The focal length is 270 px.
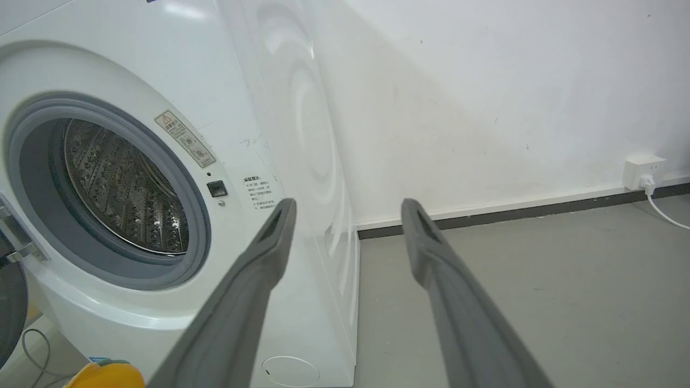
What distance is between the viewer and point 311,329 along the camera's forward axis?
1.464 feet

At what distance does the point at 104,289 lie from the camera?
0.486m

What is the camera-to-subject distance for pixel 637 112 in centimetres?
72.2

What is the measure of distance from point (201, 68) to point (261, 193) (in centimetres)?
15.0

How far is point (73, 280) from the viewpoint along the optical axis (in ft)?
1.584

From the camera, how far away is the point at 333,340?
1.501 feet

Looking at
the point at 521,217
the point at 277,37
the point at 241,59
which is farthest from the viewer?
the point at 521,217

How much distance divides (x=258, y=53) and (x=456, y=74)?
595mm

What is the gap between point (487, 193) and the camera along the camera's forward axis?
0.854 m

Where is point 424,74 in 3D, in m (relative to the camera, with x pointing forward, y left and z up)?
(0.728, -0.226, 0.325)

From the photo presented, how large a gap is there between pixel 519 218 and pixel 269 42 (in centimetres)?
91.4

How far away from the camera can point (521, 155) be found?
79.8cm

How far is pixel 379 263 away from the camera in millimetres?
859

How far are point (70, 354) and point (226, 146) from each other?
1020 millimetres

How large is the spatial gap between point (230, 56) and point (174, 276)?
1.227 feet

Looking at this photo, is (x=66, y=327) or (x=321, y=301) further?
(x=66, y=327)

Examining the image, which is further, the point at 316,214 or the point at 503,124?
the point at 503,124

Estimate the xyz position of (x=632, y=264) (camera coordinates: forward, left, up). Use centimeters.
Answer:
(63.3, -73.6, -18.4)

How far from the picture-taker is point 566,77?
2.303 ft

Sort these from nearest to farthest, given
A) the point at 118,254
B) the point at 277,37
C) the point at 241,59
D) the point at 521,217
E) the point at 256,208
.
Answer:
the point at 241,59 → the point at 256,208 → the point at 277,37 → the point at 118,254 → the point at 521,217

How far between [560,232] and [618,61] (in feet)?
1.633

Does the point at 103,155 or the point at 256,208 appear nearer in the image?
the point at 256,208

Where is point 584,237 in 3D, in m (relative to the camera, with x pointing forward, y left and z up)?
(0.749, -0.706, -0.135)
